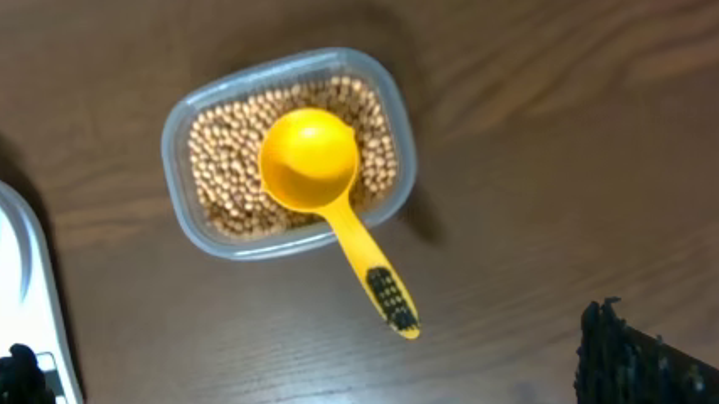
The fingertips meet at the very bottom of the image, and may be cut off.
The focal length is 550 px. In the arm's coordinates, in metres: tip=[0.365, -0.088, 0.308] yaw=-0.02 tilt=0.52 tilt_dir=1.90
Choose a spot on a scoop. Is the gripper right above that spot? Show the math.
Scoop: at (307, 147)
Spot straight below the gripper: (372, 266)
Error right in the image ≈ -0.043 m
Error up in the image ≈ 0.075 m
Image right, in the arm's axes = (cos(yaw), sin(yaw)) = (cos(-0.02), sin(-0.02)) = (1.000, -0.020)
Image up, in the arm's axes = (-sin(yaw), cos(yaw)) = (0.020, 1.000)
Move = error right × image right + error up × image up = -0.043 × (1.000, -0.020) + 0.075 × (0.020, 1.000) = (-0.041, 0.076) m
Target = tip + move = (0.365, -0.088) + (-0.041, 0.076) = (0.324, -0.012) m
Distance to move = √((-0.041)² + 0.076²) = 0.086 m
Lined up (within 0.02 m)? 0.086 ≥ 0.02, so no
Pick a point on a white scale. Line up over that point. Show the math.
White scale: at (12, 313)
Spot straight below the gripper: (372, 266)
Error right in the image ≈ -0.292 m
Error up in the image ≈ -0.050 m
Image right, in the arm's axes = (cos(yaw), sin(yaw)) = (cos(-0.02), sin(-0.02)) = (1.000, -0.020)
Image up, in the arm's axes = (-sin(yaw), cos(yaw)) = (0.020, 1.000)
Move = error right × image right + error up × image up = -0.292 × (1.000, -0.020) + (-0.050) × (0.020, 1.000) = (-0.293, -0.044) m
Target = tip + move = (0.365, -0.088) + (-0.293, -0.044) = (0.072, -0.132) m
Distance to move = √((-0.293)² + (-0.044)²) = 0.296 m
Lined up already (within 0.02 m)? 0.296 ≥ 0.02, so no
